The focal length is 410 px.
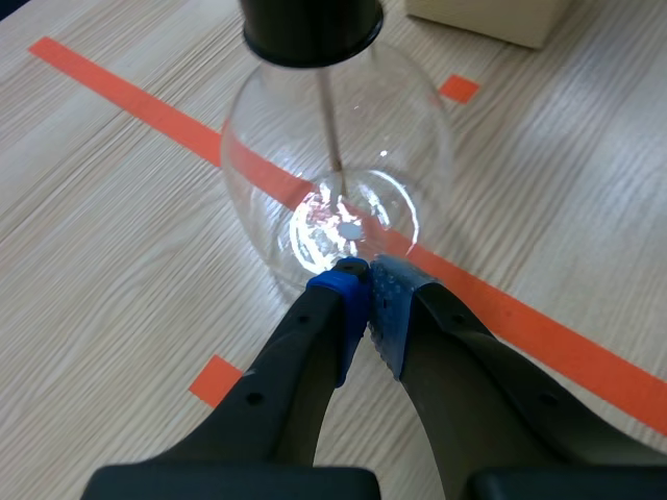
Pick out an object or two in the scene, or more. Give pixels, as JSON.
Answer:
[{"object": "flask", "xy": [339, 172]}]

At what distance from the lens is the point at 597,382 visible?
6.57 inches

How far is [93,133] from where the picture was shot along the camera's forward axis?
27.6cm

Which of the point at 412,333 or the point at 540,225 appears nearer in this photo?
the point at 412,333

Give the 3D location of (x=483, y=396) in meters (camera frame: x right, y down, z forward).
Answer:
(0.027, 0.025, 0.074)

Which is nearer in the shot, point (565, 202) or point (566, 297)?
point (566, 297)

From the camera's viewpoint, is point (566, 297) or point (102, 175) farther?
point (102, 175)

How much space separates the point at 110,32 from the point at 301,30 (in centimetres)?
31.0

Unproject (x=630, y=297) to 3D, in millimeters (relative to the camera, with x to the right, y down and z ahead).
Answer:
(130, 17, 180)

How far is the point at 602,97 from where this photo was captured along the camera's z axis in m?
0.23

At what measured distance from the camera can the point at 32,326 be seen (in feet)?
0.71

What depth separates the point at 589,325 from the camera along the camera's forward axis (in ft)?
0.58

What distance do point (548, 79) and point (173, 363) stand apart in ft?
0.86

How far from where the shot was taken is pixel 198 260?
220 millimetres

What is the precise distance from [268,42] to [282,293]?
124 millimetres

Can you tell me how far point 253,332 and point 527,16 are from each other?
9.46 inches

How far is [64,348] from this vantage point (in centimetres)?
20.9

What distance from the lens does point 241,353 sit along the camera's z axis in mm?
194
